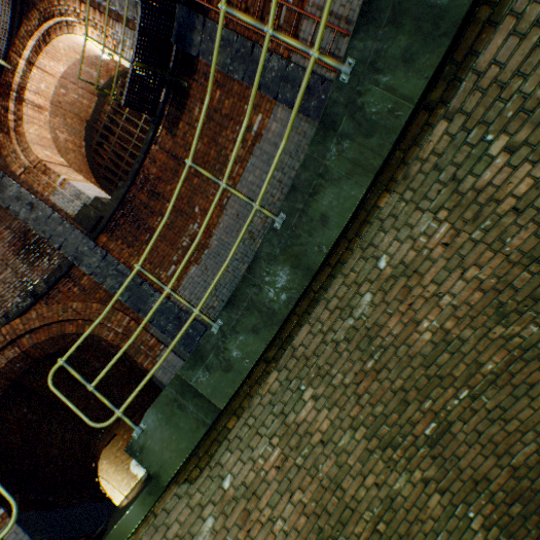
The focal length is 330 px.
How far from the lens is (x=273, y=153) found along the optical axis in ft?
23.0

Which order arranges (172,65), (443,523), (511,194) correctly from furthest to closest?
(172,65) → (443,523) → (511,194)

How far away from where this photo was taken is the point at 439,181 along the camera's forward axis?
3058mm

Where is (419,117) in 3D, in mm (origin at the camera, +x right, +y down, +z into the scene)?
(1286, -1304, 2935)

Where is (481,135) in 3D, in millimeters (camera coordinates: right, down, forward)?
(1724, -1088, 2762)

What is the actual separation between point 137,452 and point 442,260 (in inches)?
150

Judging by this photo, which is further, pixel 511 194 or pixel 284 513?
pixel 284 513

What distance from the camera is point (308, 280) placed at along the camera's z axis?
3542 millimetres

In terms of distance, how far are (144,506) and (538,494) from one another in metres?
4.14

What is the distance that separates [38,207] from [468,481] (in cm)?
1020

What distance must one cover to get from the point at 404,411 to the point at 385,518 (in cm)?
120

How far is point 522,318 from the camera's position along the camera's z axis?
3.12 m

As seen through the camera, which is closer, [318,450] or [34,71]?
[318,450]

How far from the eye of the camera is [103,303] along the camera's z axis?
25.4 feet

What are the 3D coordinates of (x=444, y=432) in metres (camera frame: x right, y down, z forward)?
(1.91, 1.78, 3.51)

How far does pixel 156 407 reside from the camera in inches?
145

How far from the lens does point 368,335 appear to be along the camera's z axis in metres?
3.72

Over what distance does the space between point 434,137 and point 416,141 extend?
0.15 meters

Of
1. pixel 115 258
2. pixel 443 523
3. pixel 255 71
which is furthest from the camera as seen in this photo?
pixel 115 258

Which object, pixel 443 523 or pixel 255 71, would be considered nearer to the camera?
pixel 443 523

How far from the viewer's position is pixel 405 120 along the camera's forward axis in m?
2.70

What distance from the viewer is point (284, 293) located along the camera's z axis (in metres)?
3.64

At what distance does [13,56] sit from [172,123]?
17.1ft
